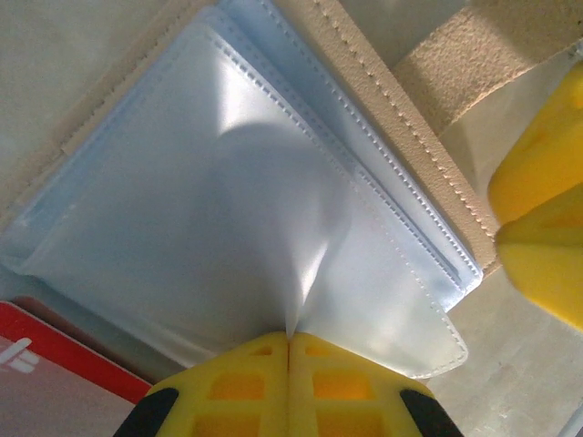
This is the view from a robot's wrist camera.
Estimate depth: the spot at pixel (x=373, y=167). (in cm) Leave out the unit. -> 8.3
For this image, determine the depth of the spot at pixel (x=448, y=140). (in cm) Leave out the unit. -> 9.4
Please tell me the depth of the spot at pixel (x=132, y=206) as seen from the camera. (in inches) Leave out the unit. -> 2.8
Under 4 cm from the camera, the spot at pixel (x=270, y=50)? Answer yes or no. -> no
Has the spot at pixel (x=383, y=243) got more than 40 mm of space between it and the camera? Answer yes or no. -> yes
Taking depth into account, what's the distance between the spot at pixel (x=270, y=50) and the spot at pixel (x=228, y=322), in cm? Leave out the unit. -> 6.0
